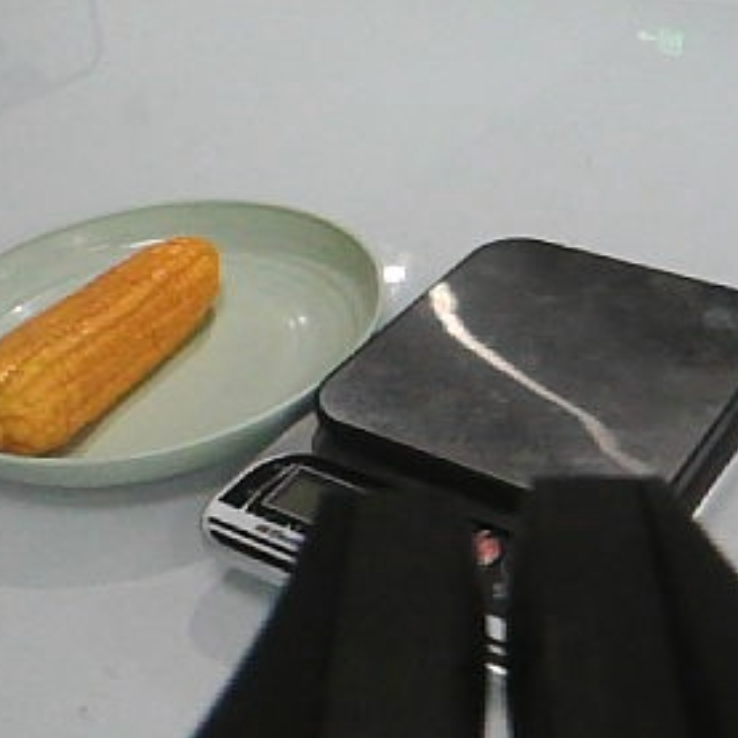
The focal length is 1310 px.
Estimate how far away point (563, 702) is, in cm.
8.7
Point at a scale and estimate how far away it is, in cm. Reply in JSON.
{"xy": [552, 358], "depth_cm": 47.6}
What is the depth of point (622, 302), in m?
0.505
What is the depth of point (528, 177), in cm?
69.4
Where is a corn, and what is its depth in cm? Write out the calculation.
Position in the image: (65, 366)
Opposite edges: (60, 301), (132, 391)
Size in pixels = √((132 − 60)² + (391 − 301)²) = 115 px
Physical size ≈ 4.5 cm
Depth = focal length × physical size / size in pixels = 1310 × 4.5 / 115 = 51.3 cm
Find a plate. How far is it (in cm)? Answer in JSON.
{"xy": [302, 286], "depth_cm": 58.8}
